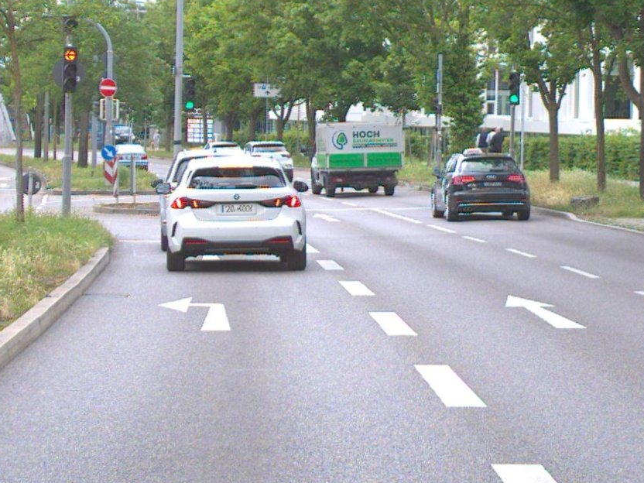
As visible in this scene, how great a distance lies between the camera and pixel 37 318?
910 inches

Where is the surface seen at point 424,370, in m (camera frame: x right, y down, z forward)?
(0.73, 0.92, 19.01)

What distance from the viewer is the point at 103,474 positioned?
42.1 feet

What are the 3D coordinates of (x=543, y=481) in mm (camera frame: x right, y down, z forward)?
(1055, 1131, 12630)

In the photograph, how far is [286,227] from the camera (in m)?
33.5

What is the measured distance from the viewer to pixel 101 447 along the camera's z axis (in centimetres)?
1401

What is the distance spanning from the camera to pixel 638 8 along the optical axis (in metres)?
58.6

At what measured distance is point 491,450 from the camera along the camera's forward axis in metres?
13.8

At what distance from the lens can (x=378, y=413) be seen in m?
16.0

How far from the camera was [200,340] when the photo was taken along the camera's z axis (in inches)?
857

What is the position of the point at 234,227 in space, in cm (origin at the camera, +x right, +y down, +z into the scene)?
(-110, -17, 3348)

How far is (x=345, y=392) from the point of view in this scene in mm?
17323

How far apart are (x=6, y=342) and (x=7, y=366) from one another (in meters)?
2.43
